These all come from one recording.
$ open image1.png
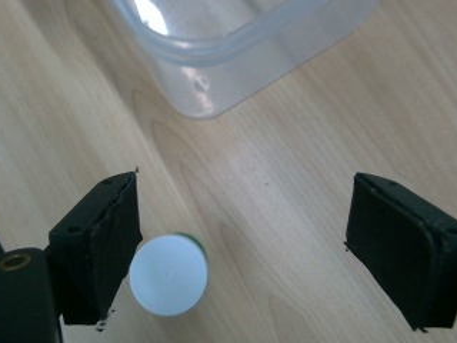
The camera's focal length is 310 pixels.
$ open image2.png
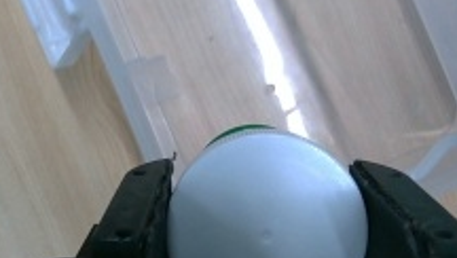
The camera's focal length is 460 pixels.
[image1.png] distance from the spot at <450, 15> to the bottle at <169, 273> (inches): 11
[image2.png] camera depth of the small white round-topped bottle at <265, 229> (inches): 3
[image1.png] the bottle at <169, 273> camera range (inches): 6
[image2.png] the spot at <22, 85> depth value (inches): 11
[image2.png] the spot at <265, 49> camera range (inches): 12
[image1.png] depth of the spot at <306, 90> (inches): 9
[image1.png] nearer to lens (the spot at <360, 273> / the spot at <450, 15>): spot at <360, 273>
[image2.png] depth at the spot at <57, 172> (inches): 11
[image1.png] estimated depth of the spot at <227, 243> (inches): 8
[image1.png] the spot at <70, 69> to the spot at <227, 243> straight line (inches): 7
